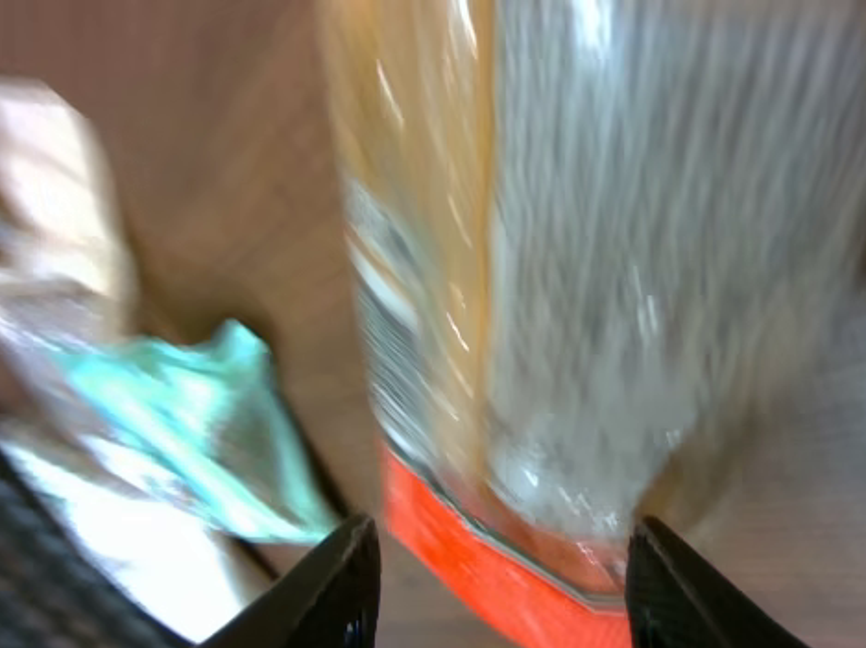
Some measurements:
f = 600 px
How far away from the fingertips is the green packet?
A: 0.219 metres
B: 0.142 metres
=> B
